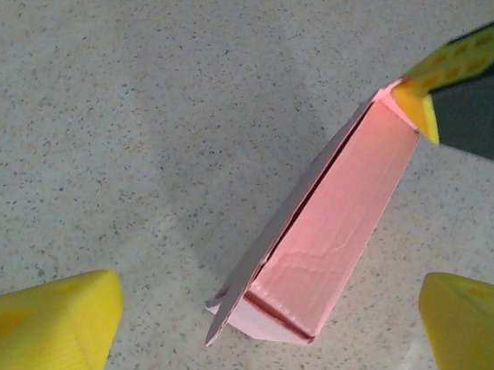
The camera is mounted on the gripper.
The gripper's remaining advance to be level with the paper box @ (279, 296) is 46 millimeters.
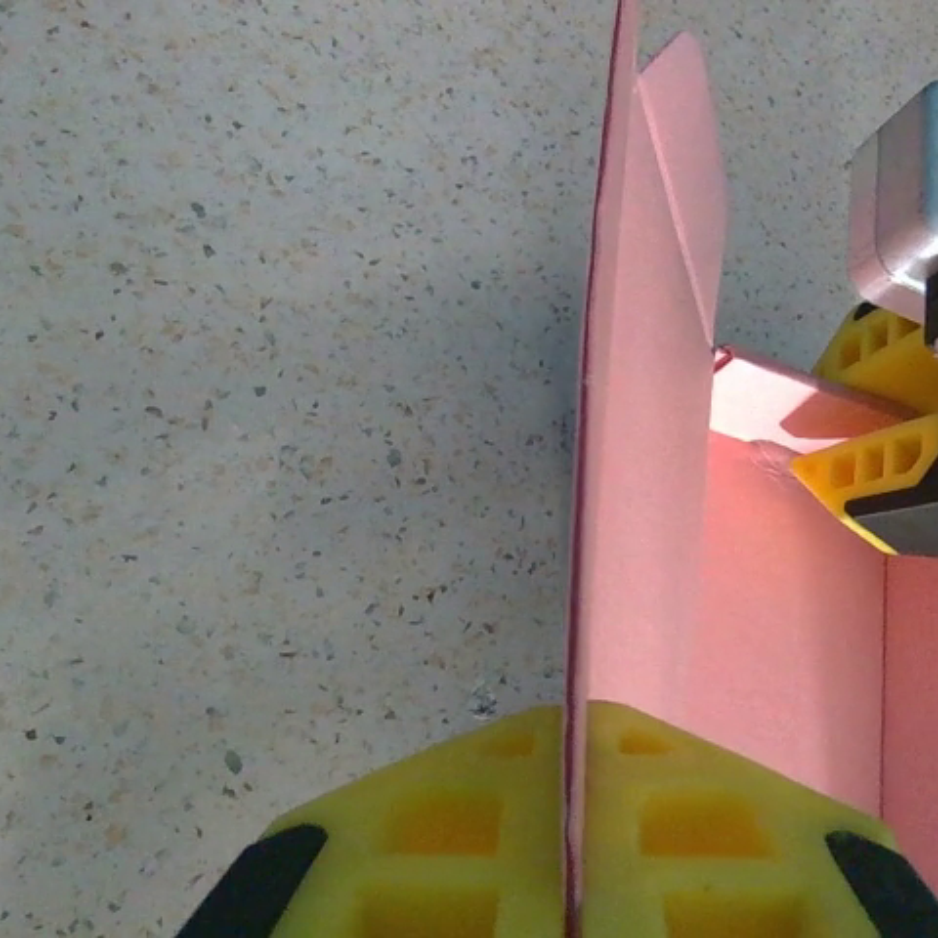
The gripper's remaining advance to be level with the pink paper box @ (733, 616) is 116 millimeters.
